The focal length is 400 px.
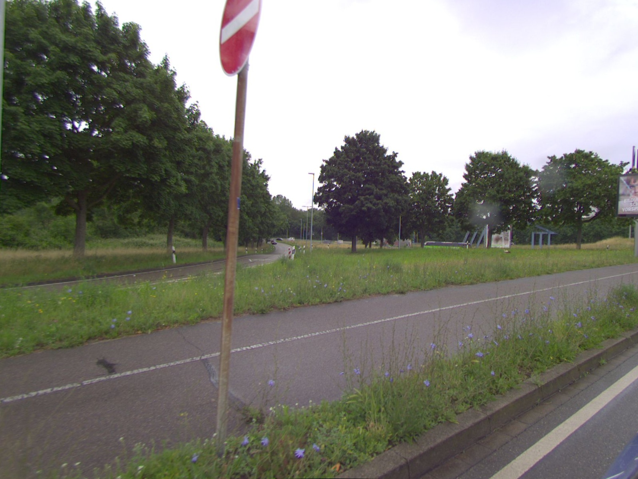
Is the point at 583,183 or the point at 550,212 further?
the point at 550,212

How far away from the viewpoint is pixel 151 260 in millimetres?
25748

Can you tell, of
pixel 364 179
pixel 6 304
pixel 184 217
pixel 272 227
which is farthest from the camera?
pixel 272 227

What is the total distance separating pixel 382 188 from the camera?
46.0 meters

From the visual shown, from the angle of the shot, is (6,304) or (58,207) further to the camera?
(58,207)

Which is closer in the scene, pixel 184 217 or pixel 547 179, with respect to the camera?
pixel 184 217

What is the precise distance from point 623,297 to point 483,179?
5045 centimetres

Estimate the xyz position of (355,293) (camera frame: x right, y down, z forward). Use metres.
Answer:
(0.78, 1.09, 8.32)

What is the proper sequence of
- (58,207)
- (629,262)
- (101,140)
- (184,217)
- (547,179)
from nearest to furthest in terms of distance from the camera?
1. (101,140)
2. (629,262)
3. (58,207)
4. (184,217)
5. (547,179)

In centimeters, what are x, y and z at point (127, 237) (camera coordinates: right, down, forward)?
(-3354, -34, 7058)

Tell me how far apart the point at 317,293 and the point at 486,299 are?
11.9ft

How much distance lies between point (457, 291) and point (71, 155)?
18.5 m

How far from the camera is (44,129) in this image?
52.8ft

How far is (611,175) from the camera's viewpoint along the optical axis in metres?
44.4

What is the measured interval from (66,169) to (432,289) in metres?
16.8

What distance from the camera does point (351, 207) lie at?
1756 inches

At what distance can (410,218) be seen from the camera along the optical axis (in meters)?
63.2

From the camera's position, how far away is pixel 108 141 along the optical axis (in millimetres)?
17712

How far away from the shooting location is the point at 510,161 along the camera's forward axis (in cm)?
5283

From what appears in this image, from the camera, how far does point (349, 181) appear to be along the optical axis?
45.9m

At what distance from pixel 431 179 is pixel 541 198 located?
51.0 ft

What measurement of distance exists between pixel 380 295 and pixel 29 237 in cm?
5540

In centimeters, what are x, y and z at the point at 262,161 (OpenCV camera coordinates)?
(-610, -823, 4373)
